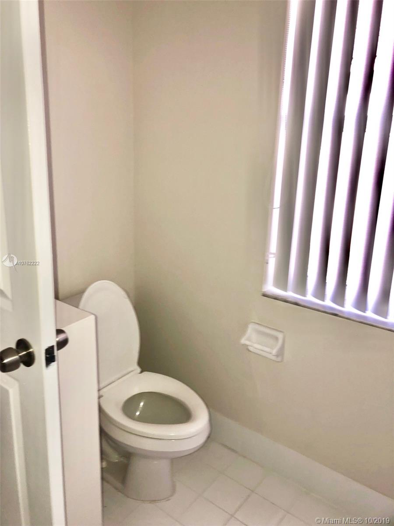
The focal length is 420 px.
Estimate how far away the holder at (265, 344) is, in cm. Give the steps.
Edges: (241, 338), (283, 354)
Physical size ≈ 18.8 cm
Size in the image = √((283 - 241)² + (354 - 338)²) = 45 px
Depth = focal length · physical size / size in the image = 420 · 18.8 / 45 = 175.5 cm
